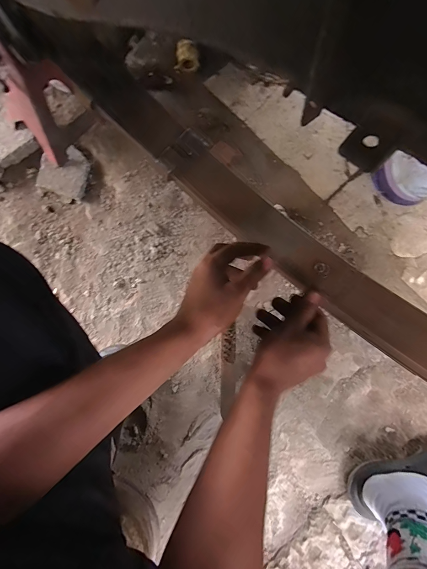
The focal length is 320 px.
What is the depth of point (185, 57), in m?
0.721
